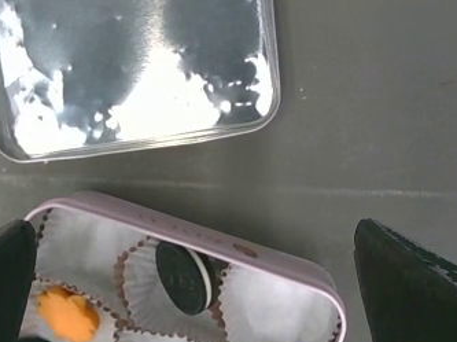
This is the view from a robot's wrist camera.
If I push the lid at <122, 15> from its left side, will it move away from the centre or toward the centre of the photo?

Toward the centre

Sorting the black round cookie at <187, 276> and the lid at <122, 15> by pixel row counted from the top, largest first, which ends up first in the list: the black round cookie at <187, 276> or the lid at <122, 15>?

The black round cookie

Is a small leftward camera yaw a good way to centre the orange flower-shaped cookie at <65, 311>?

Yes

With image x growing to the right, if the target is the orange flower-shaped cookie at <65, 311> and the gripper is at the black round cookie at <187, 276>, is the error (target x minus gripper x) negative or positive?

Negative

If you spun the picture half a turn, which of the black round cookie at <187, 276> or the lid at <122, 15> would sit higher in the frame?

The black round cookie

